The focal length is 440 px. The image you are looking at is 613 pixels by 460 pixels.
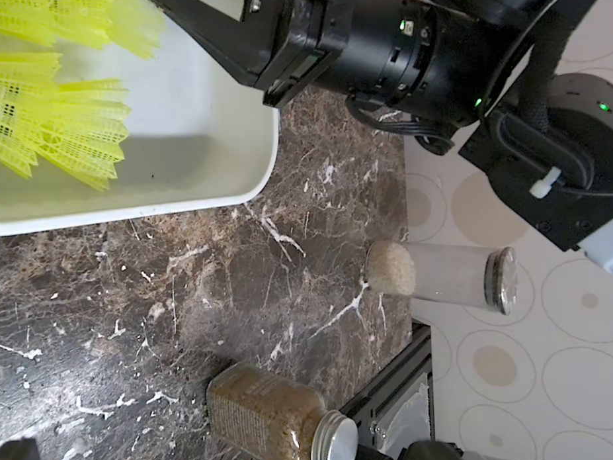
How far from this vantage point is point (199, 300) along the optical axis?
1.179ft

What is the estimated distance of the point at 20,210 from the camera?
0.618ft

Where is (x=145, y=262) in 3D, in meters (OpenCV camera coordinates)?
(-0.120, 0.023, 0.311)

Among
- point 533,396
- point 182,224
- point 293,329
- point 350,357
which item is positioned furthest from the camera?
point 533,396

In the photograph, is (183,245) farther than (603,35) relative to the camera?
No

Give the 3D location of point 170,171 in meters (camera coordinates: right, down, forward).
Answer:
(-0.105, -0.042, 0.321)

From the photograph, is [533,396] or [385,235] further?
[533,396]

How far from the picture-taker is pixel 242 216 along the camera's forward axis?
15.67 inches

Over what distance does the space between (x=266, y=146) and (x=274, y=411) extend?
0.182m

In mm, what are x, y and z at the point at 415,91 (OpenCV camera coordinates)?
(57, -72, 257)

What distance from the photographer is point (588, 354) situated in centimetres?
68.1

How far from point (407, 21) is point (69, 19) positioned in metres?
0.180

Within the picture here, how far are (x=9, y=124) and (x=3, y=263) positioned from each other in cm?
7.7

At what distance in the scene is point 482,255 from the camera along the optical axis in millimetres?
542

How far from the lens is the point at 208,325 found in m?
0.370

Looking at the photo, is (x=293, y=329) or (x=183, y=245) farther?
(x=293, y=329)

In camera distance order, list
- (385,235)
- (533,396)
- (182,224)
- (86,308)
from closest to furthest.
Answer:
(86,308) < (182,224) < (385,235) < (533,396)

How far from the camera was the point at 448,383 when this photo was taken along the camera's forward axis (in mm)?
796

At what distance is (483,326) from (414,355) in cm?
11.1

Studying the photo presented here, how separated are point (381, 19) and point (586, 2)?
0.086 metres

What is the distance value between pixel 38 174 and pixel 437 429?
77.3 centimetres

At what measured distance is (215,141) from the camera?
353mm

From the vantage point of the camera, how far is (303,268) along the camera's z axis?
1.587 ft
